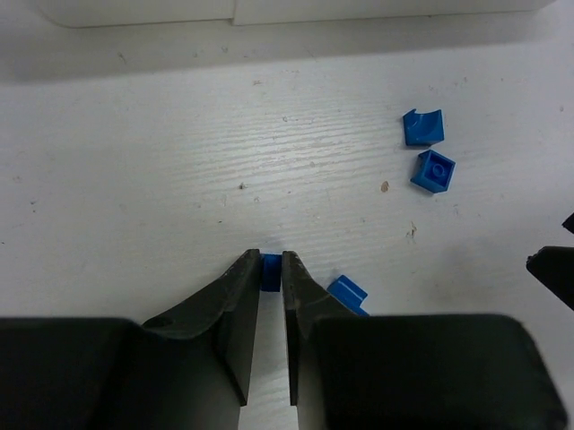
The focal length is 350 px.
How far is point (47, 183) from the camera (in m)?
0.135
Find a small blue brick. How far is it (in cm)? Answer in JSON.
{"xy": [433, 176], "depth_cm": 17.2}
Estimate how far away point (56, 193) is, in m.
0.136
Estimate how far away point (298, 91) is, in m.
0.164
